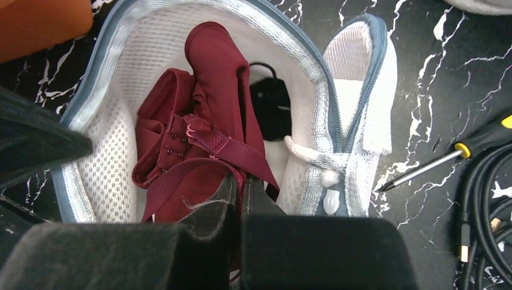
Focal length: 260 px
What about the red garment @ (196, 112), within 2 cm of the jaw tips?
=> no
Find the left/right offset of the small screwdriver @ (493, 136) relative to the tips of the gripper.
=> 20.4 cm right, more or less.
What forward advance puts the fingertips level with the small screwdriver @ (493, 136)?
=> 5.9 cm forward.
